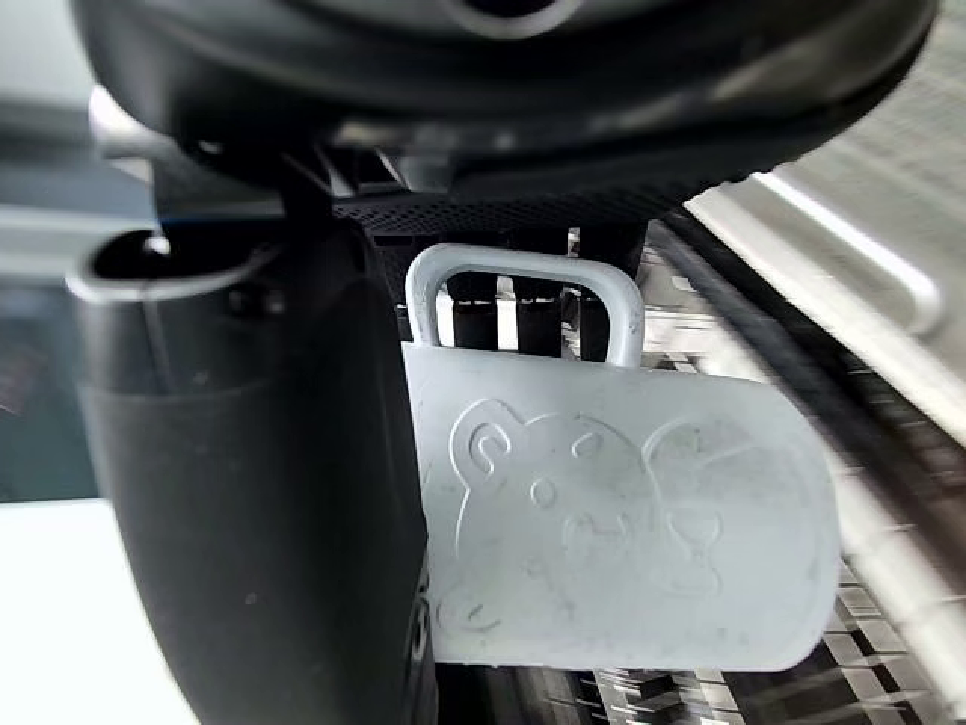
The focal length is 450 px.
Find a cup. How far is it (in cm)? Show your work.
Location: (618, 523)
Edges: (620, 668), (624, 273)
Span in the image = sqrt((624 - 620)^2 + (668 - 273)^2) = 395 px
Physical span ≈ 8.4 cm
Distance = focal length * physical span / span in the image = 450 * 8.4 / 395 = 9.6 cm
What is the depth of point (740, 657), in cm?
9.2
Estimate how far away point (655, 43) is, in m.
0.042
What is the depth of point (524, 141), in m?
0.050
